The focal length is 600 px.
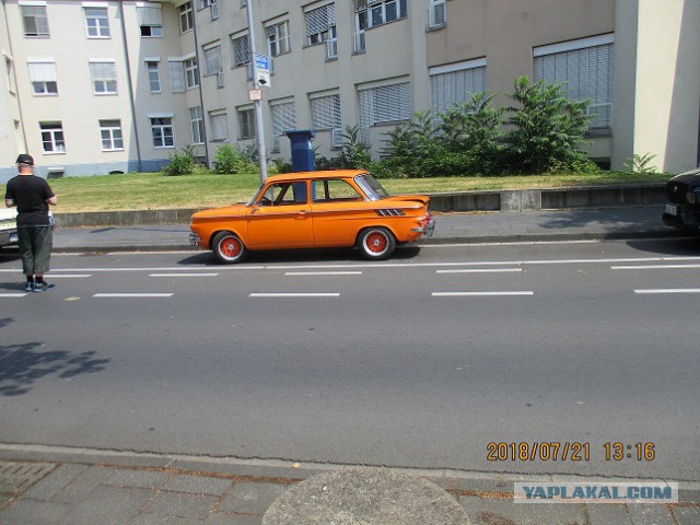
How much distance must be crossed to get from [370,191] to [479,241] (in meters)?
2.52

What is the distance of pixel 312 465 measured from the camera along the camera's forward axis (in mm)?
3809

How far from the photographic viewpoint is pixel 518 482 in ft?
11.4

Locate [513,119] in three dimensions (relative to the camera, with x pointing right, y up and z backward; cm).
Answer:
(465, 406, -1719)

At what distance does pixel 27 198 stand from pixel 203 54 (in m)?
29.1

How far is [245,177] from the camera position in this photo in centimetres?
2598

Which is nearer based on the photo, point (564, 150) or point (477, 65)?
point (564, 150)

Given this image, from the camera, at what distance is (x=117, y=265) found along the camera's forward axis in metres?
12.0

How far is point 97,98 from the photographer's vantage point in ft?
129

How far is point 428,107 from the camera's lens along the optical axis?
2214cm

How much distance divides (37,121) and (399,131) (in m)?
27.6

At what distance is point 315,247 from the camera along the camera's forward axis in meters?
11.2

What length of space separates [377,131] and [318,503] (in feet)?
74.1

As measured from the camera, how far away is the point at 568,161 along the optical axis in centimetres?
1725

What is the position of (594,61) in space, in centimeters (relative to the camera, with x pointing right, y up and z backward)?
(707, 580, -1748)

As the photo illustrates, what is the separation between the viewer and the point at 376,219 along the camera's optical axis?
34.8 ft

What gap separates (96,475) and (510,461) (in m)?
2.56

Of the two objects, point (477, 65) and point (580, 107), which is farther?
point (477, 65)

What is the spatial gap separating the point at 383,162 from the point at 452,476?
732 inches

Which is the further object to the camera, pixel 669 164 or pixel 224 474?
pixel 669 164

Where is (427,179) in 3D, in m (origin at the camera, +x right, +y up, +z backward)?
(2.38, 2.55, -18.67)

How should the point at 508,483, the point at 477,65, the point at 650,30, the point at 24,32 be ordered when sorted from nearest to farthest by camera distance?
the point at 508,483 < the point at 650,30 < the point at 477,65 < the point at 24,32

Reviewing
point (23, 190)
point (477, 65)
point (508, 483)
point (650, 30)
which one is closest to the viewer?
point (508, 483)
